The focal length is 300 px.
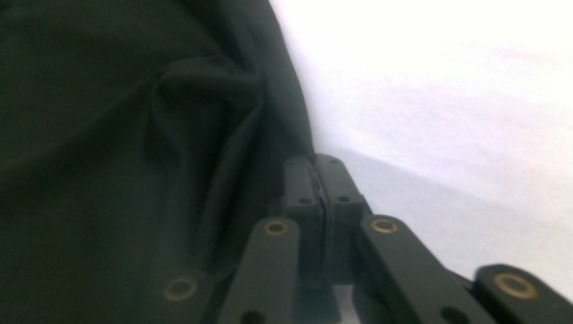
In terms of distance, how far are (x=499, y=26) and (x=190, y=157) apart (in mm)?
149

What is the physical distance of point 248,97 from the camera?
144mm

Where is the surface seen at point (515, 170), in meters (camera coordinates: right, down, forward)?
(0.091, 0.003, 0.118)

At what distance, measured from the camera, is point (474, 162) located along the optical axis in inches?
4.83

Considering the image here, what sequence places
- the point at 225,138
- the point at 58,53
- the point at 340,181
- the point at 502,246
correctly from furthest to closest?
the point at 58,53 → the point at 225,138 → the point at 502,246 → the point at 340,181

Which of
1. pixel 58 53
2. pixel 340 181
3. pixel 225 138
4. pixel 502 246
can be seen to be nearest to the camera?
pixel 340 181

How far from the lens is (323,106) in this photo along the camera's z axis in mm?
144

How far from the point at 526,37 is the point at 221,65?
0.139 meters

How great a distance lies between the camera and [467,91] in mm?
127

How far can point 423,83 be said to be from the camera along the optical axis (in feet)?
0.436

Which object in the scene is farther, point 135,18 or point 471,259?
point 135,18

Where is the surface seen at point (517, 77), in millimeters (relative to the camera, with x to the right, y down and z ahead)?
(94, -34, 121)

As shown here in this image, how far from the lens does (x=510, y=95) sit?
121mm

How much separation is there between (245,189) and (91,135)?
0.097 metres

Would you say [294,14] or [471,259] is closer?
[471,259]

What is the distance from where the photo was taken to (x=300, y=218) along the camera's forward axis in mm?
77

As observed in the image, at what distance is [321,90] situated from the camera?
146 mm

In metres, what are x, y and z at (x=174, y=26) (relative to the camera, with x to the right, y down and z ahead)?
(-0.065, -0.078, 0.171)

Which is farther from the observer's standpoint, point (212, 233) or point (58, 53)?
point (58, 53)

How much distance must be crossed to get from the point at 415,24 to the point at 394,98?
0.036m

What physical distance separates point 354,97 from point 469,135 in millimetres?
51

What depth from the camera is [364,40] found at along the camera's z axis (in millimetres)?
144

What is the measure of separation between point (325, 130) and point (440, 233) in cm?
6.5
